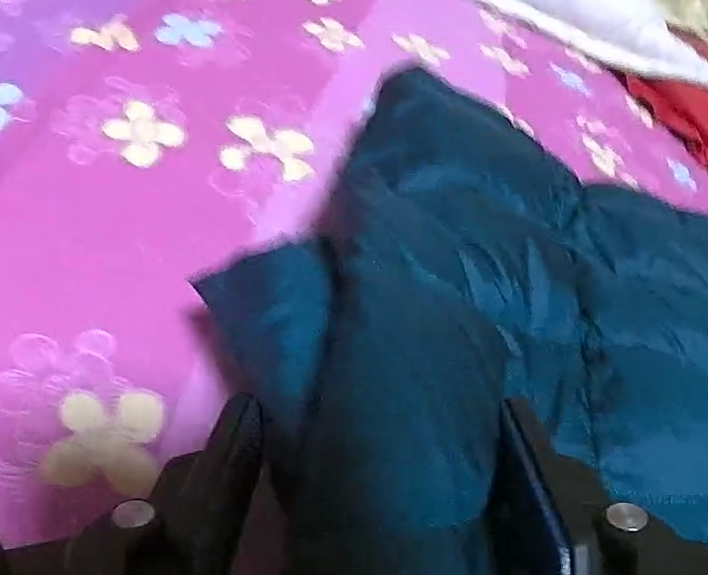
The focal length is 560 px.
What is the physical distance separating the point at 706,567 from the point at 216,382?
0.154 meters

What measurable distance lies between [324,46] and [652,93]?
0.392 meters

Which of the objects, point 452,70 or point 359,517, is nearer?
point 359,517

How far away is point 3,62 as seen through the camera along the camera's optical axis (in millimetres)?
232

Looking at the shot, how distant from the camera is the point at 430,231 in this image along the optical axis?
6.85 inches

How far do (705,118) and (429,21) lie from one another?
0.334 metres

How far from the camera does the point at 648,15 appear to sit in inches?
21.10

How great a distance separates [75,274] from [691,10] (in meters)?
1.093

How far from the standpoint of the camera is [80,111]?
0.231 m

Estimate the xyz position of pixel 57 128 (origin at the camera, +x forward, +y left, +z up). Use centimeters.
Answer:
(22.1, 13.3, 7.0)

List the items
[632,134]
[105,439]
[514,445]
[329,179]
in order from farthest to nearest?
[632,134], [329,179], [105,439], [514,445]

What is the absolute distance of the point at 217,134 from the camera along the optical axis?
0.254 m

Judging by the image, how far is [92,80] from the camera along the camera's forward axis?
0.245 m

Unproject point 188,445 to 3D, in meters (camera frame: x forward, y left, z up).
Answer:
(0.167, 0.052, -0.049)

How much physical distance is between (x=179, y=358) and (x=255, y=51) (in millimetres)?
205

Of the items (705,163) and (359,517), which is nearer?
(359,517)

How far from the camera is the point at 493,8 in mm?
507

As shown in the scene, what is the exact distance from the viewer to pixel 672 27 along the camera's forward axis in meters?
0.662

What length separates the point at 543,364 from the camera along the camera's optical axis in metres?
0.161

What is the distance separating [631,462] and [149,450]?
144mm

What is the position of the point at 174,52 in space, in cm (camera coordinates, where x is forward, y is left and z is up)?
(28.2, 10.0, 12.9)

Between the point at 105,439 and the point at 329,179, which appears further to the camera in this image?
the point at 329,179

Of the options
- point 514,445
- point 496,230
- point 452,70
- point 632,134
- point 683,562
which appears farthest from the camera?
point 632,134
